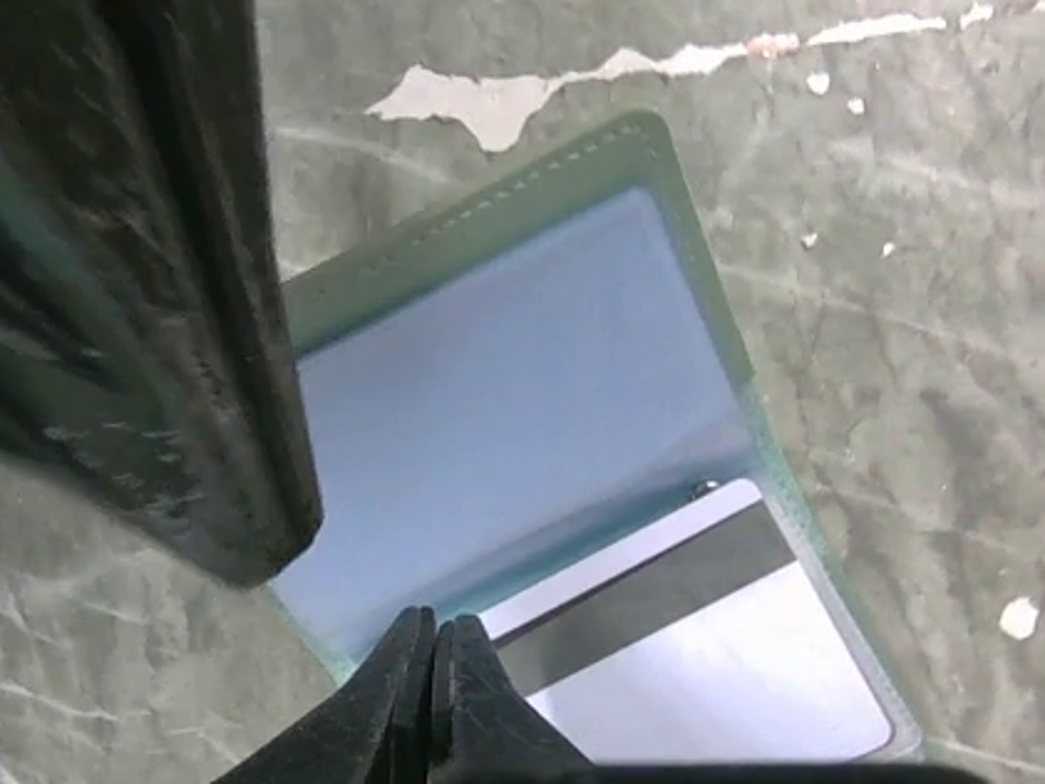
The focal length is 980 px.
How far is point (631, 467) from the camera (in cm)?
18.9
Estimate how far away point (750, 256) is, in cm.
19.4
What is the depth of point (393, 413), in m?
0.195
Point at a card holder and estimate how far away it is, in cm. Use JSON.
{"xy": [534, 408], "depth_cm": 19.1}
